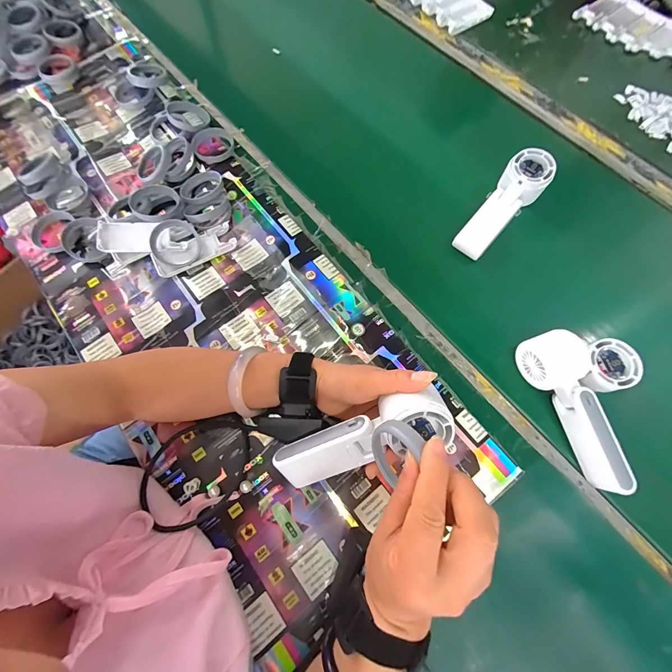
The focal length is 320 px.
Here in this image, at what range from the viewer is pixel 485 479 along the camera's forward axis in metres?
0.339

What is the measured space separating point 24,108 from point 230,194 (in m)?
0.431

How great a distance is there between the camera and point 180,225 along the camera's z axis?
422mm

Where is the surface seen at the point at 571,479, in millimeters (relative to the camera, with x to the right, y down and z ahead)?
(246, 150, 339)

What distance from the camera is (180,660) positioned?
8.19 inches

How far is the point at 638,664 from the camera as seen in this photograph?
0.291 metres

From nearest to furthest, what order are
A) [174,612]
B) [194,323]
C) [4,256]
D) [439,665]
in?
[174,612] → [439,665] → [194,323] → [4,256]

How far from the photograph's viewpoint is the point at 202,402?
1.077 feet

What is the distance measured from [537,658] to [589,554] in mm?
104

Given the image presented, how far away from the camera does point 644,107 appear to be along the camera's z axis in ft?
1.637

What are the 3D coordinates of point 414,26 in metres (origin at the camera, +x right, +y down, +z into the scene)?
(0.142, -0.563, 0.590)

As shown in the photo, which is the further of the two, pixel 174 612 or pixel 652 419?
pixel 652 419

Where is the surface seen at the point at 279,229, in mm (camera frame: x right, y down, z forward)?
(-76, -143, 438)

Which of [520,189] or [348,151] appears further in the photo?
[348,151]

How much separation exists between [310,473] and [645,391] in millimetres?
650

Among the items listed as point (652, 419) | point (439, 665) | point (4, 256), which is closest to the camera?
point (439, 665)

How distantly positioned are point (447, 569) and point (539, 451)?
227 mm

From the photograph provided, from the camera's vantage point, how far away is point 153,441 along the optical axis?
1.178 ft

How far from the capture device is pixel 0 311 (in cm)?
103.9

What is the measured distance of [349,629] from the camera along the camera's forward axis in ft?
0.760

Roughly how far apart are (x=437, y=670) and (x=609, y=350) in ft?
1.174

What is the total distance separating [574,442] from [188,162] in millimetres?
610

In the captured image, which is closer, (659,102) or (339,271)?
(339,271)
